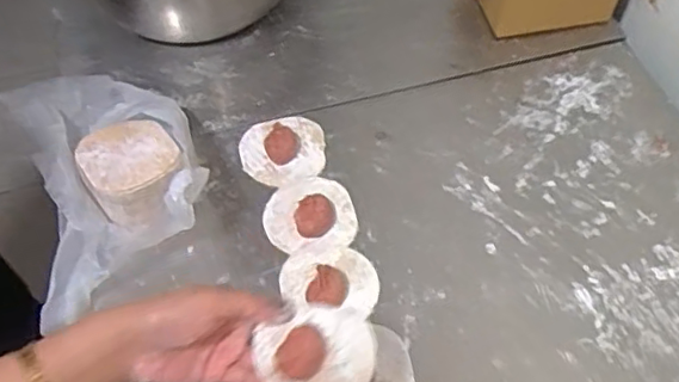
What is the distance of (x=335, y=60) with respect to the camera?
0.766 m

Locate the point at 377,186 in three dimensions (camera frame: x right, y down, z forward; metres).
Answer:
(0.036, -0.004, 0.660)

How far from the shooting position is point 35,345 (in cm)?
42.6

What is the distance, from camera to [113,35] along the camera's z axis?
78.4cm

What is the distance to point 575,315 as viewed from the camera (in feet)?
1.888

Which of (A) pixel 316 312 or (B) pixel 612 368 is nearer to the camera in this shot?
(A) pixel 316 312

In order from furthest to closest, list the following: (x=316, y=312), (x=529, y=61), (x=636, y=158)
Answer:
(x=529, y=61) → (x=636, y=158) → (x=316, y=312)

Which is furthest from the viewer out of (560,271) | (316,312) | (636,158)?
(636,158)

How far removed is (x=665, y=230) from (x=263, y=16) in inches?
18.77

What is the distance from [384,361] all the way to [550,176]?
24.4 centimetres

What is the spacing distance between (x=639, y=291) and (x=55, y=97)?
56.8 cm

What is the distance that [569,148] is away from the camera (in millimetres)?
674

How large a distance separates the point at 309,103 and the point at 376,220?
0.522 ft

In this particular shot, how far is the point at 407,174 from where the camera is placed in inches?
26.26

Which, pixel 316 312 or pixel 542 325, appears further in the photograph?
pixel 542 325

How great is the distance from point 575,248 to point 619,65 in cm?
23.2

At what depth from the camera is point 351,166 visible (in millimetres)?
673

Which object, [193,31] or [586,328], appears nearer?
[586,328]

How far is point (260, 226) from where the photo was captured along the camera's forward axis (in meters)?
0.627

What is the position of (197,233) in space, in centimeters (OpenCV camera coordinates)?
(-13.2, 3.9, 63.6)

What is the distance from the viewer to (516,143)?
680mm

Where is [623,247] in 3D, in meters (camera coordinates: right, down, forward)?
(0.247, 0.050, 0.612)

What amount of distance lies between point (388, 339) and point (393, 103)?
0.263 m
